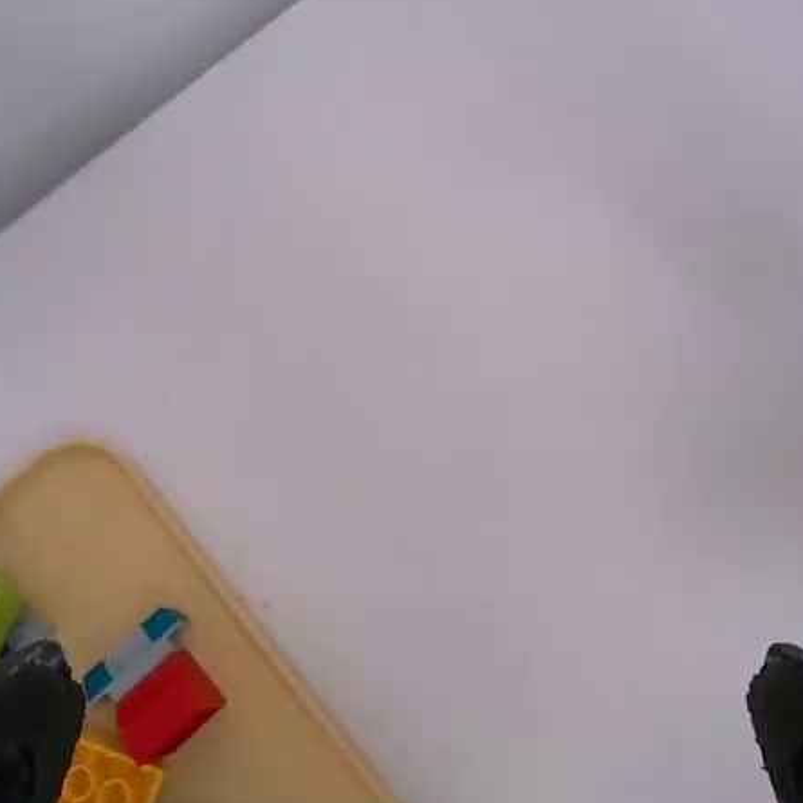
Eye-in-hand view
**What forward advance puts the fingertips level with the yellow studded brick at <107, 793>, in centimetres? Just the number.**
11.6

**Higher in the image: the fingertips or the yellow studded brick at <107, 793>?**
the fingertips

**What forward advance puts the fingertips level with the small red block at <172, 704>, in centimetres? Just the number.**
13.5

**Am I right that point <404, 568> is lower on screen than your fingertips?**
no

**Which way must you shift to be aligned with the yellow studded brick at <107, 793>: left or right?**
left

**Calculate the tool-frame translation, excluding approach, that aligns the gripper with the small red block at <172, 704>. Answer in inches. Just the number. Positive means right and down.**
[-3.8, 6.0]

